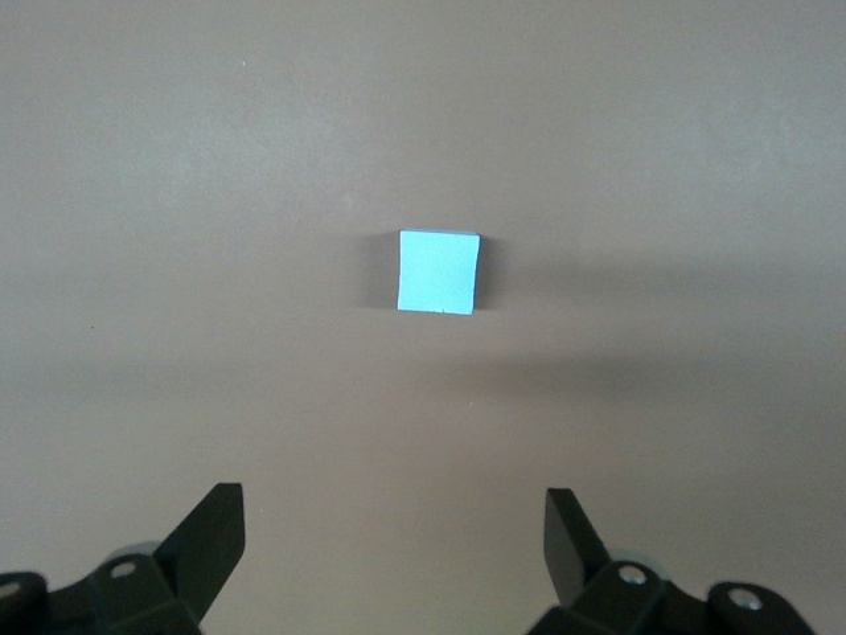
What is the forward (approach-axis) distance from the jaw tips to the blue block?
roughly 23.0 cm
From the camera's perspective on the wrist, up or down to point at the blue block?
up
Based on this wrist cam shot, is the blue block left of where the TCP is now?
no
